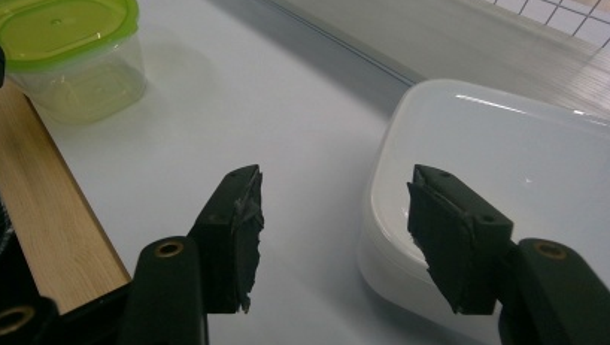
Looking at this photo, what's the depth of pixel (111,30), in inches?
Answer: Around 8.2 in
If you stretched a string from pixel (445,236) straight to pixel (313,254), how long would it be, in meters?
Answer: Around 0.118 m
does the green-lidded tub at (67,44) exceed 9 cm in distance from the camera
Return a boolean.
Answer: True
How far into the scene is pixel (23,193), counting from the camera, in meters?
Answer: Around 0.211 m
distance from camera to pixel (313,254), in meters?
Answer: Around 0.186 m
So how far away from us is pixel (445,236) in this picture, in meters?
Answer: Around 0.075 m
